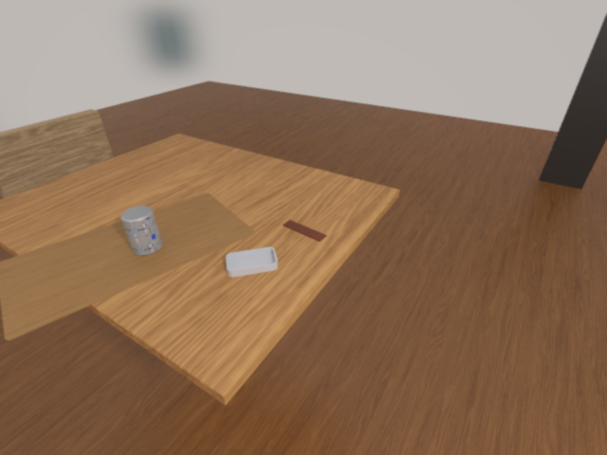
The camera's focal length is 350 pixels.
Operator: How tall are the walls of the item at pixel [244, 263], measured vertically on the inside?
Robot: 1.7 cm
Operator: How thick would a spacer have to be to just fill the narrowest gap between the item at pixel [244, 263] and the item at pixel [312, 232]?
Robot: 11.3 cm
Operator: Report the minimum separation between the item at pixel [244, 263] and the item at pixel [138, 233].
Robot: 19.1 cm
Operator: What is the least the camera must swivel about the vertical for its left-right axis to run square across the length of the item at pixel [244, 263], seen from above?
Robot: 77 degrees
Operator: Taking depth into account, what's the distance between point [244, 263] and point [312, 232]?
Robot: 21.3 cm
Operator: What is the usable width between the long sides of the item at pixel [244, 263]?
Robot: 6.2 cm
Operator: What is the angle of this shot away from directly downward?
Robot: 56 degrees
